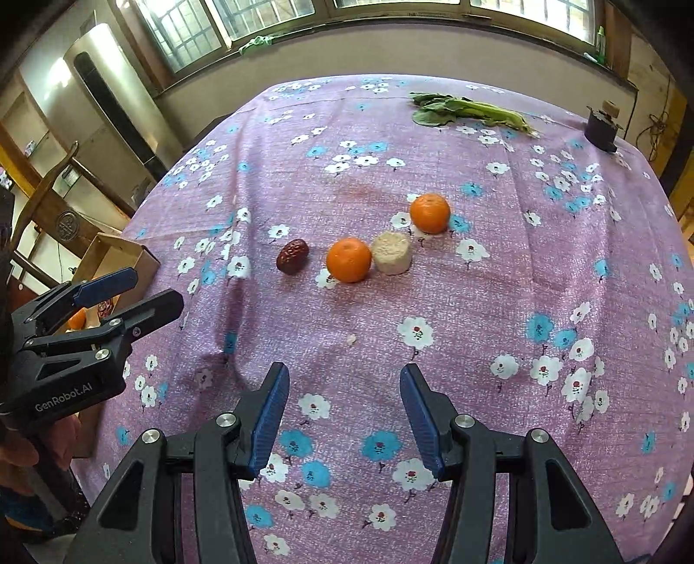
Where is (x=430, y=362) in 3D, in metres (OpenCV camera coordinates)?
(0.059, 0.043, 0.170)

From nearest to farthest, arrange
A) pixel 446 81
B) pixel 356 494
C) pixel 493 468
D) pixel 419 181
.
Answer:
1. pixel 493 468
2. pixel 356 494
3. pixel 419 181
4. pixel 446 81

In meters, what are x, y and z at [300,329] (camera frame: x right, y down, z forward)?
(-0.033, 0.023, 0.201)

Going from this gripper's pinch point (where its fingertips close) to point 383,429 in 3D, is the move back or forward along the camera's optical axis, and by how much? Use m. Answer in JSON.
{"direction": "forward", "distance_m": 0.027}

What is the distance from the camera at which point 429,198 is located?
19.7 centimetres

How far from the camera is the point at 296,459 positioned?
0.514ft

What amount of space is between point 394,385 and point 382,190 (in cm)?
17.7

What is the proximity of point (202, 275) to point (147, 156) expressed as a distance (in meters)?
1.849

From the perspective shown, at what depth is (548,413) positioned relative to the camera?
0.128m

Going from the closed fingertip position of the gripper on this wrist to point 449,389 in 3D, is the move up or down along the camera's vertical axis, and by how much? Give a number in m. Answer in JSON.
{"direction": "down", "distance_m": 0.023}

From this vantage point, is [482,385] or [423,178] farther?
[423,178]

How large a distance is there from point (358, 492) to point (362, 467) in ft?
0.061

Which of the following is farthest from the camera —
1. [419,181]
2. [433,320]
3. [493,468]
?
[419,181]

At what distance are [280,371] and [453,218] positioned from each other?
19.3 cm

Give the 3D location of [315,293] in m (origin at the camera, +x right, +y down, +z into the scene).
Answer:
(-0.022, -0.005, 0.211)

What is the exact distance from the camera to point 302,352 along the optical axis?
188mm

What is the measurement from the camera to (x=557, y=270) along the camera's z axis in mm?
172

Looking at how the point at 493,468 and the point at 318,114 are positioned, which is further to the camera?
the point at 318,114

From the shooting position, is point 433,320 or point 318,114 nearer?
point 433,320

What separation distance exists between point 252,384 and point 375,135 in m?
0.323

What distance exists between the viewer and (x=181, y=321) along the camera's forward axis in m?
0.233

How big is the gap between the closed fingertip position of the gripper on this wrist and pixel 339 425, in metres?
0.059

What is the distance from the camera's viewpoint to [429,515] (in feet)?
0.402

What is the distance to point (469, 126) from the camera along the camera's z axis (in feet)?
0.915

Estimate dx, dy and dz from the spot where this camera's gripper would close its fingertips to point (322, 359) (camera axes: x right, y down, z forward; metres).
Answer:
(-0.016, 0.006, 0.055)

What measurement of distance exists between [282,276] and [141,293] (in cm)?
20.3

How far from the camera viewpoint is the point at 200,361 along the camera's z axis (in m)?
0.196
